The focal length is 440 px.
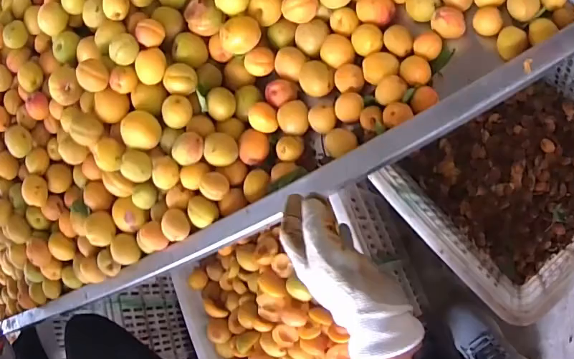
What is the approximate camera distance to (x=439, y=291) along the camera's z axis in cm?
80.4

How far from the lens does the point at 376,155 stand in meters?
0.432

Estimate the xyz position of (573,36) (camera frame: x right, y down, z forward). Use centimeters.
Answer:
(27.1, -12.8, 33.7)

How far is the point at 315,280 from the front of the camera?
343 mm

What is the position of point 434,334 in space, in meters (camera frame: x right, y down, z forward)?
(0.126, 0.151, 0.379)

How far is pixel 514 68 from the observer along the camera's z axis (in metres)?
0.369

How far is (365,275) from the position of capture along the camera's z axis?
330 millimetres

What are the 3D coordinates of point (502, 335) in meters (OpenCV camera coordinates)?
(0.354, 0.301, 0.688)

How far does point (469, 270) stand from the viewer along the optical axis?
533 mm

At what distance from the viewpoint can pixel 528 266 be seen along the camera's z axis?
0.684 m

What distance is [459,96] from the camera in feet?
1.282

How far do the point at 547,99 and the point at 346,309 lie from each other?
60.4cm

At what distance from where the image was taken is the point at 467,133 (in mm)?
768
